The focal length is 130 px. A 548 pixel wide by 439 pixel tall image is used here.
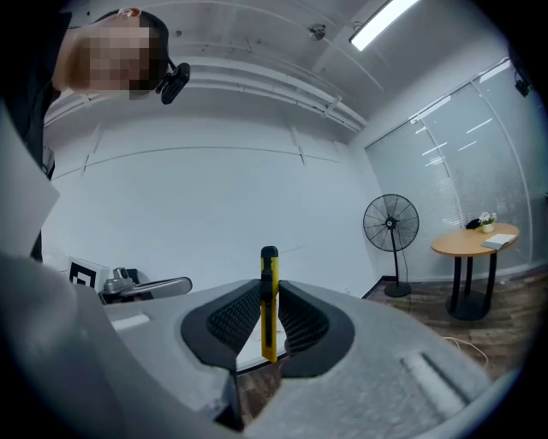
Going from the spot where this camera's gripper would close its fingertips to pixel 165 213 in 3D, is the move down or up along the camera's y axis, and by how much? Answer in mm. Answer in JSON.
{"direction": "up", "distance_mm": 74}

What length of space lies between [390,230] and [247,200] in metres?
1.836

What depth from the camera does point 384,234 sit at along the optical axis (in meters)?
1.420

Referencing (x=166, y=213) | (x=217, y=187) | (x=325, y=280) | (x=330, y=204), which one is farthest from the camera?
(x=330, y=204)

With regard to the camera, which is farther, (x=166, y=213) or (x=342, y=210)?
(x=342, y=210)

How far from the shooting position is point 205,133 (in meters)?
1.048

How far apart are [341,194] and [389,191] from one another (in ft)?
2.889

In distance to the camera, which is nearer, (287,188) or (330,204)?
(287,188)

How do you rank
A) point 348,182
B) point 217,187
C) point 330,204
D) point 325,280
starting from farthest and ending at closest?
1. point 348,182
2. point 330,204
3. point 325,280
4. point 217,187

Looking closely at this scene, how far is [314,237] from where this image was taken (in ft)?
4.180

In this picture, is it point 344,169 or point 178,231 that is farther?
point 344,169

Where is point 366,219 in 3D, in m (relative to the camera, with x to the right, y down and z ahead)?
(1.367, 0.034, 1.622)

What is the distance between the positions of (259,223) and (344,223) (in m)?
1.117

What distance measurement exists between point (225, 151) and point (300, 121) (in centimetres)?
134.4

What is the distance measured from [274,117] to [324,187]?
1.131 m

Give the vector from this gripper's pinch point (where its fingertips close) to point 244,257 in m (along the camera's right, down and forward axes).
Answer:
(-0.201, 0.265, 0.865)

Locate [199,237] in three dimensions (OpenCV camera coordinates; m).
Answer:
(-0.527, 0.149, 0.872)

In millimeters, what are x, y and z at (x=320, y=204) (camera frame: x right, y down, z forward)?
(562, -139, 1412)

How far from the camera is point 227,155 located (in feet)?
3.570

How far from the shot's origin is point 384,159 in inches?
60.65

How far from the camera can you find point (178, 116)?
0.960 m

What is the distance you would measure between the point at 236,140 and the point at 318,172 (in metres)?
1.018

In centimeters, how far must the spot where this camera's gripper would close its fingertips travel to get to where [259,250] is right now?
95.4

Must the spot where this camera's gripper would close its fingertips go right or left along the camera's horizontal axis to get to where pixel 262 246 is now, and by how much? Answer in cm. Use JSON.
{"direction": "left", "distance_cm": 6.5}

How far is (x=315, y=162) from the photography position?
154.9 centimetres

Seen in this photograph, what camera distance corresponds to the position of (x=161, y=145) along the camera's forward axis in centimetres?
85.2

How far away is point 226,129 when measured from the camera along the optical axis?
1150 mm
